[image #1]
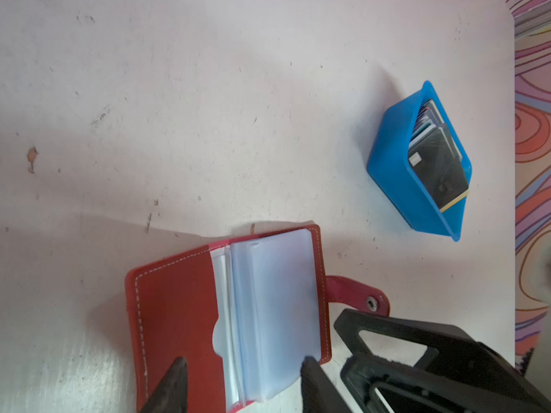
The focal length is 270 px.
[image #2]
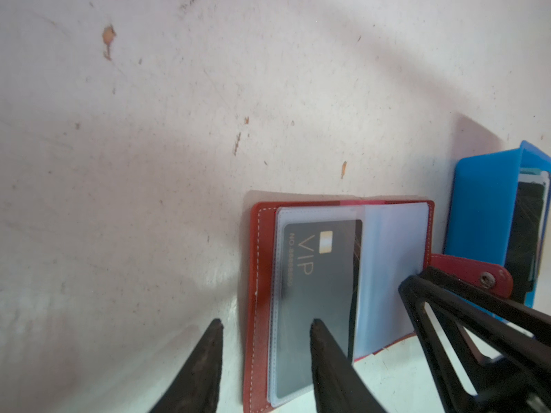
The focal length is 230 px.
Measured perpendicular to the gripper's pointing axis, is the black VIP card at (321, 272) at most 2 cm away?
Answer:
no
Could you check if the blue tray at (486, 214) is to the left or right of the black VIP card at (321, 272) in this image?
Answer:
right
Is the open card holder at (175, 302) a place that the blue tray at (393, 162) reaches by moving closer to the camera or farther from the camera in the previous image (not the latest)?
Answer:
closer
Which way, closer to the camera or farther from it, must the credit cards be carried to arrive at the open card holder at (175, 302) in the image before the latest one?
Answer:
closer
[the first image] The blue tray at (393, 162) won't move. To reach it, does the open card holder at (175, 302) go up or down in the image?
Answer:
up
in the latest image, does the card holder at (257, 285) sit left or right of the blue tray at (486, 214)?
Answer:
left
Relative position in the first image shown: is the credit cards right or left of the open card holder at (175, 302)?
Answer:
right
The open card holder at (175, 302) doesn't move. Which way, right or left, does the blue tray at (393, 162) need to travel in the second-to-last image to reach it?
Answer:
left
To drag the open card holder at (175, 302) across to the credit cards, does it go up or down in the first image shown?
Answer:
up
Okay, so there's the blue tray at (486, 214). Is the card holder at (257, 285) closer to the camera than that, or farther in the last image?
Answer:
closer
